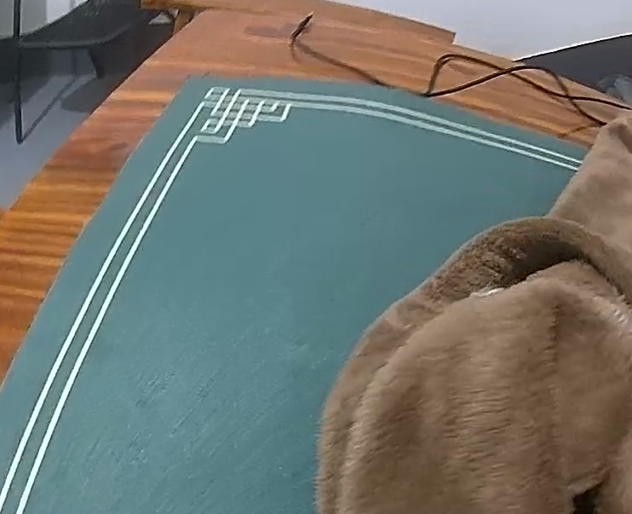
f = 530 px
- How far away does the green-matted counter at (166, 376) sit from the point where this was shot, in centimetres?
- The green-matted counter at (166, 376) sits about 25.4 centimetres away.
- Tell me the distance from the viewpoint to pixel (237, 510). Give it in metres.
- The camera is 0.209 metres from pixel (237, 510).
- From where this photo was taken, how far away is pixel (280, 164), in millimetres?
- 381 millimetres from the camera.
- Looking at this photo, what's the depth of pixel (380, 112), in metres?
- Maybe 0.446 metres.
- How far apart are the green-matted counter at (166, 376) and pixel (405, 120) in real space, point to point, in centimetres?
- Around 29.8 centimetres.
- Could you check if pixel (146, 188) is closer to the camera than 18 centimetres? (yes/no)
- no
